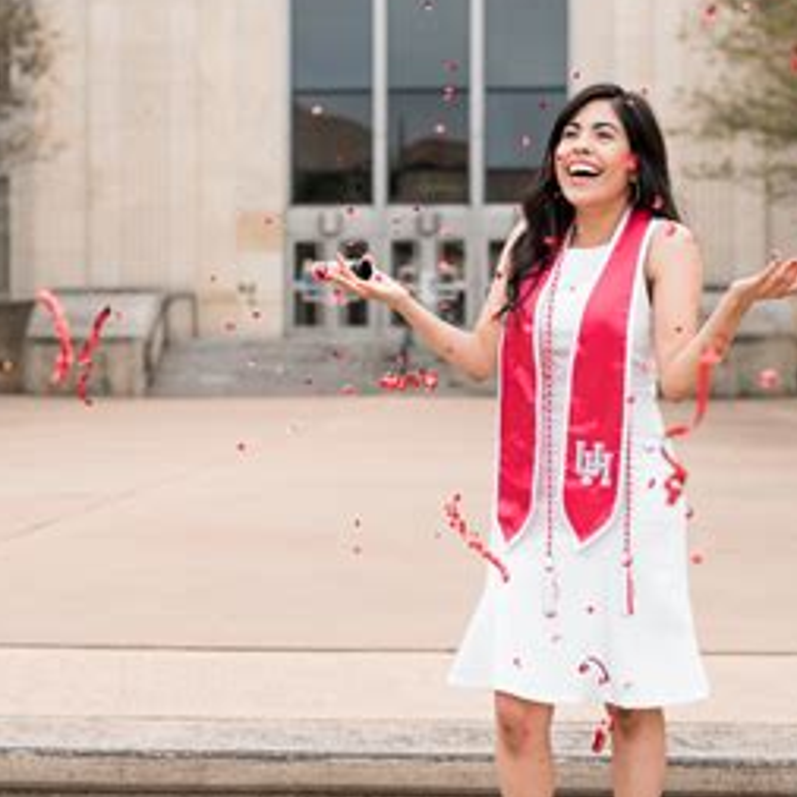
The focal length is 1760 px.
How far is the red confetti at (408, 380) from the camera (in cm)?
463.5
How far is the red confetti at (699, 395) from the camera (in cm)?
371.1
